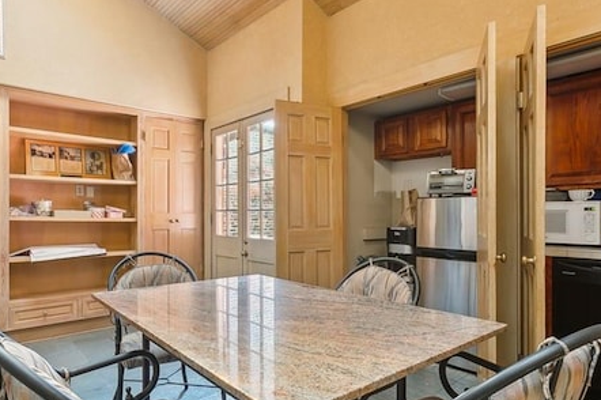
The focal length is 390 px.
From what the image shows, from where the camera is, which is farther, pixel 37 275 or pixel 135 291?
pixel 37 275

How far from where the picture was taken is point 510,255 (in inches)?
104

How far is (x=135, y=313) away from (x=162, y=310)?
0.11 metres

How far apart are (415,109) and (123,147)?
3.12m

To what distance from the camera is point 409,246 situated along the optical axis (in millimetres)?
3745

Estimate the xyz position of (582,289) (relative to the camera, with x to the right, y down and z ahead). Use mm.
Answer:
(1784, 571, 2522)

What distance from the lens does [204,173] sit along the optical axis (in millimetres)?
4701

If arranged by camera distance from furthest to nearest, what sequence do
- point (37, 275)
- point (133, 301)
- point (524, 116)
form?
point (37, 275)
point (524, 116)
point (133, 301)

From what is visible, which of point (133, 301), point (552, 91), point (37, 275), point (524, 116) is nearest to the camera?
point (133, 301)

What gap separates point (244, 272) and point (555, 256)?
2.66 metres

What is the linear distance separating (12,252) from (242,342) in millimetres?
3648

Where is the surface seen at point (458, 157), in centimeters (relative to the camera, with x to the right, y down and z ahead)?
(147, -39, 372)

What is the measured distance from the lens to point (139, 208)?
13.8 ft

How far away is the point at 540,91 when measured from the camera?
78.1 inches

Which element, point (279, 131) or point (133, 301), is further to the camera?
point (279, 131)

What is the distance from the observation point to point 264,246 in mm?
3729

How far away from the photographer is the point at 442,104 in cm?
386

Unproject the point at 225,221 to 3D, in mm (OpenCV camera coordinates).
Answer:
(-861, 245, 4383)

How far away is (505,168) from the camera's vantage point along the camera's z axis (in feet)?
8.79

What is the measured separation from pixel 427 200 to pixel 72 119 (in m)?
3.74

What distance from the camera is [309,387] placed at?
2.88ft

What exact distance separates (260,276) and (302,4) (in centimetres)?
254
